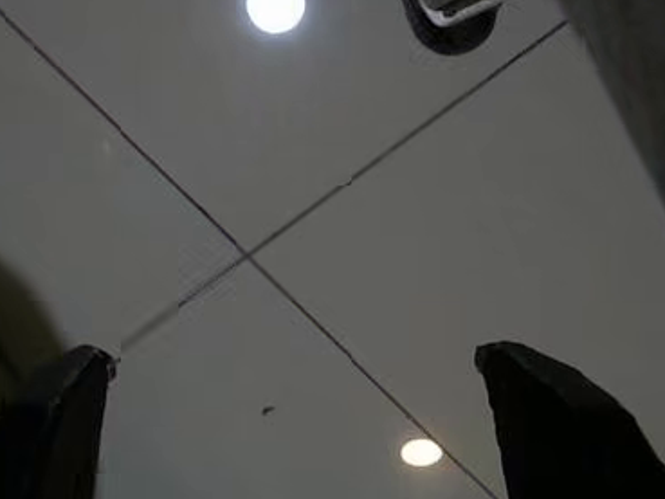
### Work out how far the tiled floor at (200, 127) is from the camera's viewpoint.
55.8 centimeters from the camera.

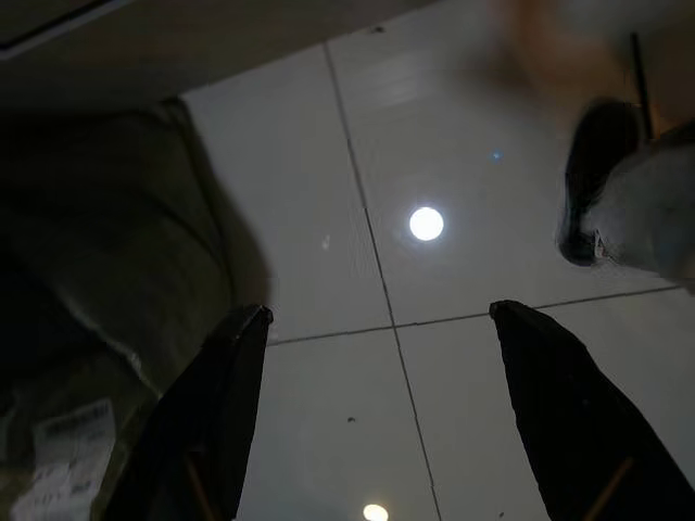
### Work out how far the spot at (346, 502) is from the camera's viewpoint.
78.7 centimeters from the camera.

